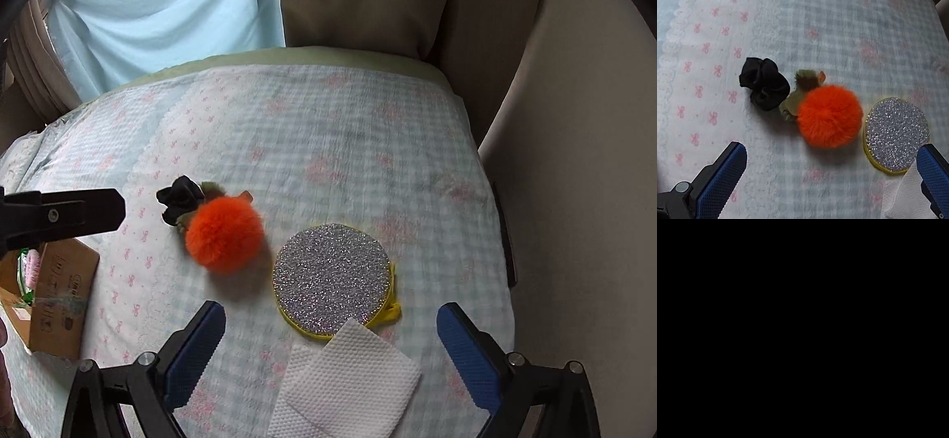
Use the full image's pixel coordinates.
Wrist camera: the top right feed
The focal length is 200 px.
Question: What would you say the width of the black scrunchie at (764, 83) is? Measure in cm.
Answer: ~3.6 centimetres.

Question: hey which is further back, the round glitter sponge at (895, 136) or the orange pompom at (830, 116)
Answer: The round glitter sponge.

